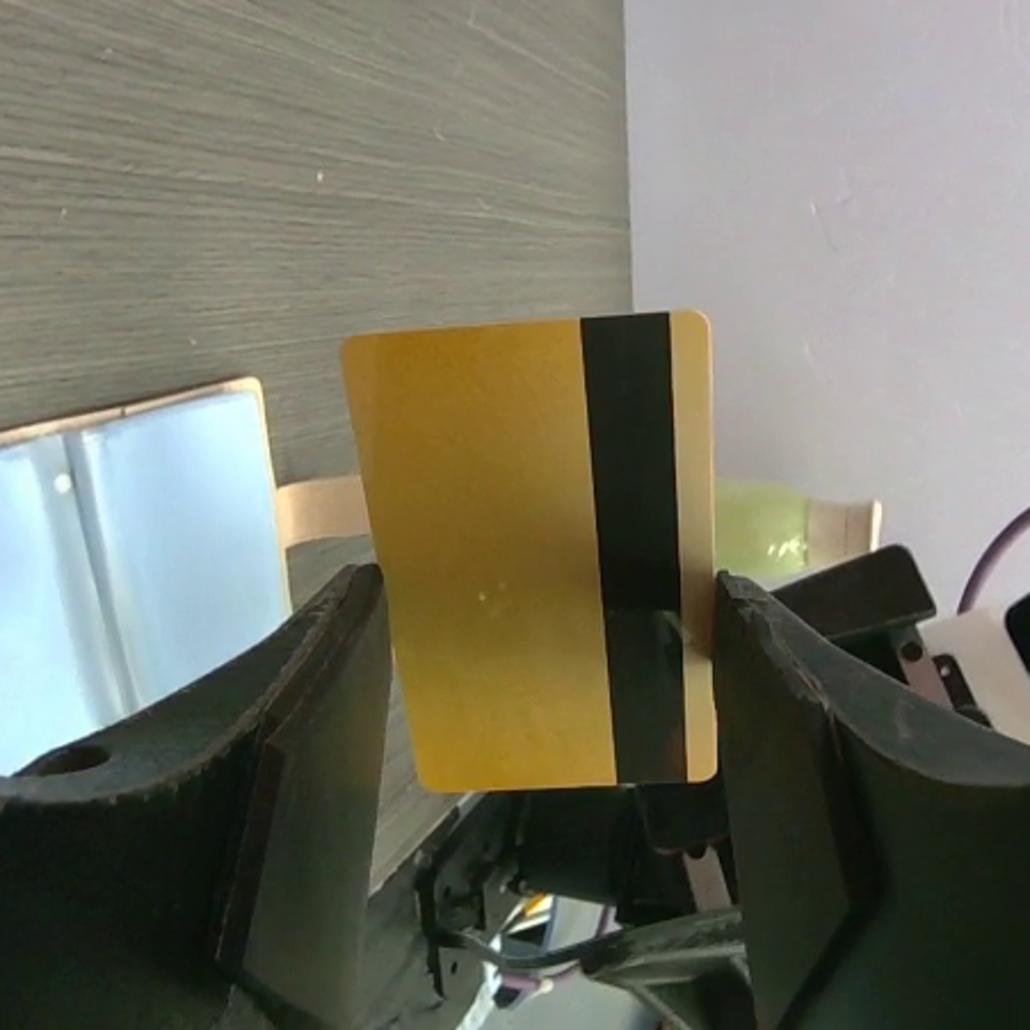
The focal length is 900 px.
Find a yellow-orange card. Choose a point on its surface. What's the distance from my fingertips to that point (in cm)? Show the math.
Where the fingertips would meet: at (552, 597), depth: about 14.9 cm
Yellow-orange card: at (537, 453), depth: about 13.4 cm
Forward = object depth - fingertip depth = 13.4 - 14.9 = -1.5 cm
Right of the fingertips: about -0.2 cm
Down from the fingertips: about -2.3 cm
Straight-line distance = sqrt(forward^2 + right^2 + down^2) = sqrt((-1.5)^2 + (-0.2)^2 + (-2.3)^2) = 2.8 cm
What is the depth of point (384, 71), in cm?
36.5
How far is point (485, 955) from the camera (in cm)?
44.7
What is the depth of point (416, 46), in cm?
38.7
